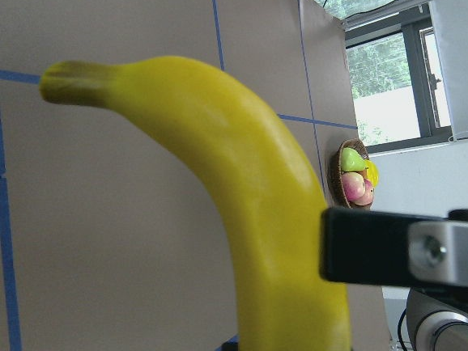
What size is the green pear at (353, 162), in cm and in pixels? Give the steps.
Actual size ~ 6.4 cm
Opposite edges: (353, 149), (353, 171)
Size in pixels = 171 - 149 = 22 px
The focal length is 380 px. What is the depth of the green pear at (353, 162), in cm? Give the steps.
Depth = focal length * actual size / size in pixels = 380 * 6.4 / 22 = 110.5 cm
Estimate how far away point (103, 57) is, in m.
0.483
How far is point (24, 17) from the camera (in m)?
0.404
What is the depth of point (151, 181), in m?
0.522
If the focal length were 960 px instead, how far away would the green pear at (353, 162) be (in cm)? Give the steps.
Depth = focal length * actual size / size in pixels = 960 * 6.4 / 22 = 279.3 cm
